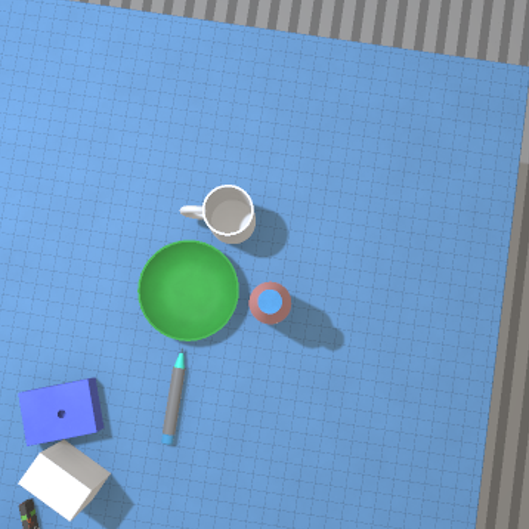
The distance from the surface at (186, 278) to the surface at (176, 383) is 15.4 centimeters.
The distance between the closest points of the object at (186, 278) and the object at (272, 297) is 2.0 centimeters.
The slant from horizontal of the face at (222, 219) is 0 degrees.
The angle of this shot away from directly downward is 5 degrees.
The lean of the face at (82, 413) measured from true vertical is 90 degrees.
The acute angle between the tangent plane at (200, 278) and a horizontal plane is 0 degrees.
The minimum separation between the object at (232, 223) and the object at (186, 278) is 1.4 centimeters.
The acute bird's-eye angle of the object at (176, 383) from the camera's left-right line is 81 degrees.
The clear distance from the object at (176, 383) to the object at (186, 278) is 2.2 centimeters.
